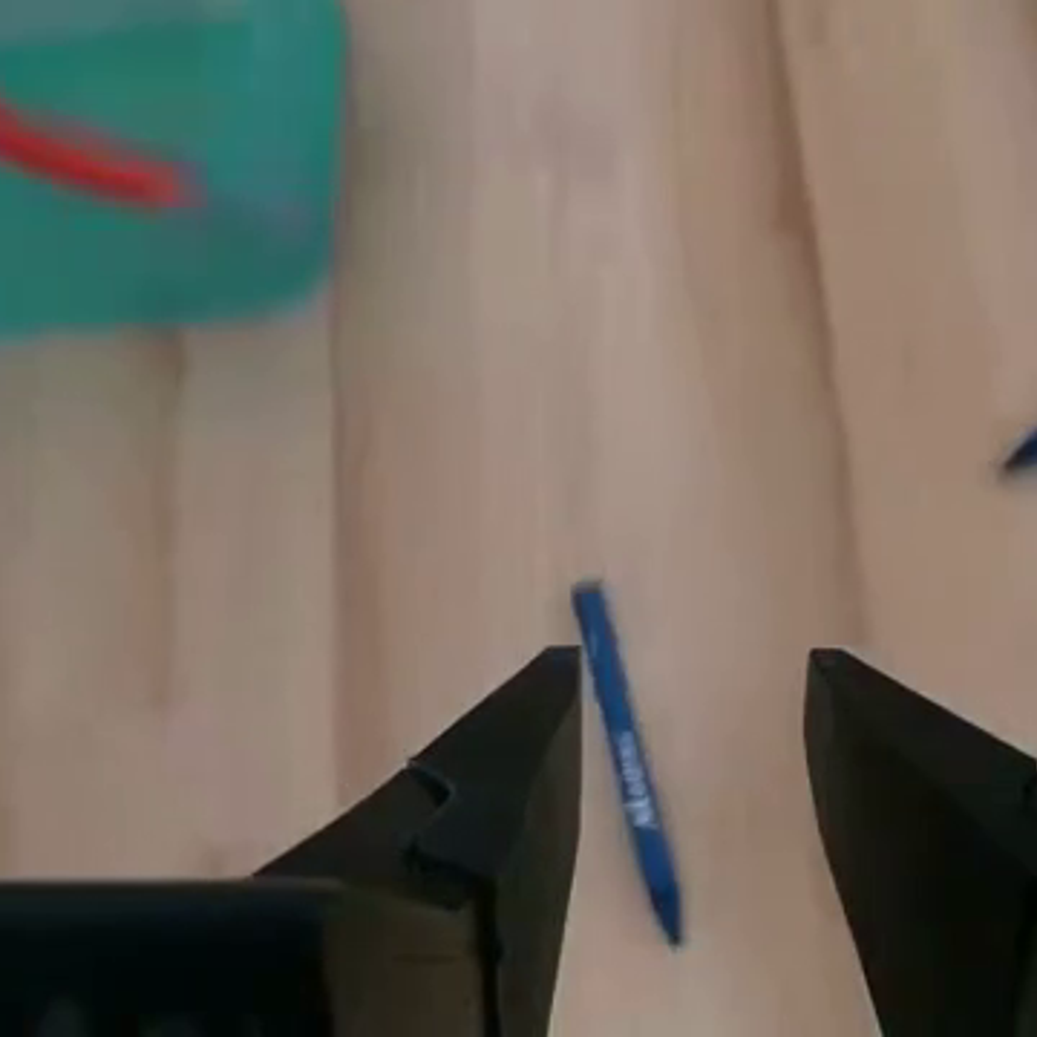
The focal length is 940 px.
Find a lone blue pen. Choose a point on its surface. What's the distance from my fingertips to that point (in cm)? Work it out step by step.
Where the fingertips would meet: pixel (705, 682), depth ≈ 10.9 cm
Lone blue pen: pixel (623, 756), depth ≈ 22.8 cm
Ahead = object depth - fingertip depth = 22.8 - 10.9 = 11.9 cm
Right of the fingertips ≈ -0.8 cm
Down from the fingertips ≈ 3.8 cm
Straight-line distance = sqrt(ahead^2 + right^2 + down^2) = sqrt(11.9^2 + (-0.8)^2 + 3.8^2) = 12.5 cm
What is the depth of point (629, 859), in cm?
22.4
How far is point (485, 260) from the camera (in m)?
0.266
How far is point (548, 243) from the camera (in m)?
0.265
